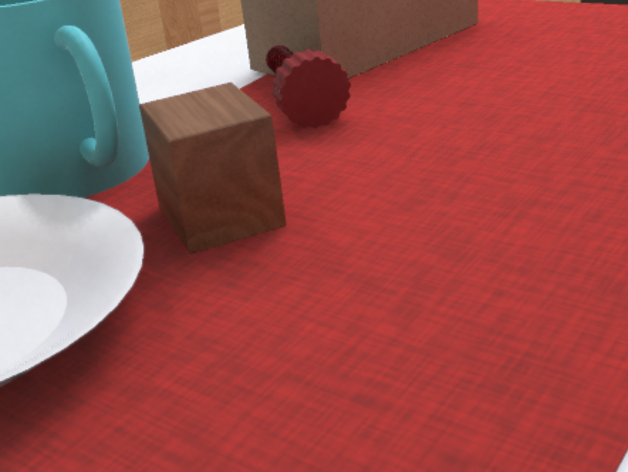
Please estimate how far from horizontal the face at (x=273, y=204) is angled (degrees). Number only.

90

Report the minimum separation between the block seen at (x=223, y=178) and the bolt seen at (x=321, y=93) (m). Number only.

0.056

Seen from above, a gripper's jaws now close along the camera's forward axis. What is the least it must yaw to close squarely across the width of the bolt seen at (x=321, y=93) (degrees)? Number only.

72

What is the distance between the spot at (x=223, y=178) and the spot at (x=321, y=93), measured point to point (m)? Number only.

0.123

